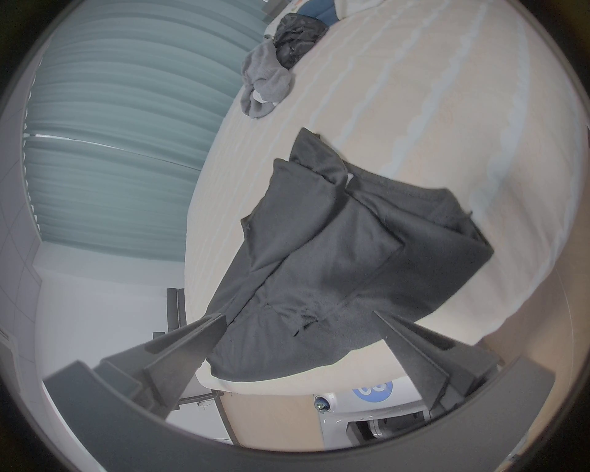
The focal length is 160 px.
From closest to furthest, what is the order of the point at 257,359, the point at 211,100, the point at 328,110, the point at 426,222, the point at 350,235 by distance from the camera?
the point at 426,222 → the point at 350,235 → the point at 328,110 → the point at 257,359 → the point at 211,100

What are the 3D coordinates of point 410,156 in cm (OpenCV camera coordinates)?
(9.7, -6.7, 10.6)

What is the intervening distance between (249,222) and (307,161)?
0.124 m

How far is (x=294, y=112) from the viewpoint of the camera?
0.245 metres

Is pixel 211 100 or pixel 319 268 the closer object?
pixel 319 268

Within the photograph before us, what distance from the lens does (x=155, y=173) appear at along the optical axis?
1.209 m

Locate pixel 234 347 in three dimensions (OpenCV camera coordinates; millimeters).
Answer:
(-120, 221, 268)

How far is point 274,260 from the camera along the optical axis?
0.644 ft

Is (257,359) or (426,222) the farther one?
(257,359)

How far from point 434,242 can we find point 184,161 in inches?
72.76

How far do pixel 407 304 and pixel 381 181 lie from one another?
0.100 metres

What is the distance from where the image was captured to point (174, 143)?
3.698 ft

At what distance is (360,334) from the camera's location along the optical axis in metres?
0.110

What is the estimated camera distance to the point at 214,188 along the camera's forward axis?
0.593m

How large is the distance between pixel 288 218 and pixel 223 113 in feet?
5.172

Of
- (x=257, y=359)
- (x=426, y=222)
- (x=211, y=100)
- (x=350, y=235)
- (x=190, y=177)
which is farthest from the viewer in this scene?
(x=190, y=177)

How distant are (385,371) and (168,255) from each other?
2.743 metres

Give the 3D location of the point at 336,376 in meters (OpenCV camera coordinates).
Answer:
(0.043, 0.143, 0.128)

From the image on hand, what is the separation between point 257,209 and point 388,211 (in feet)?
0.590

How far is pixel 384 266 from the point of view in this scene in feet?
0.347

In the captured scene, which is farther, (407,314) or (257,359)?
(257,359)

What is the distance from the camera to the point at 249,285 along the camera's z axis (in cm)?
23.9

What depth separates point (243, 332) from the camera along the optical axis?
24.3cm
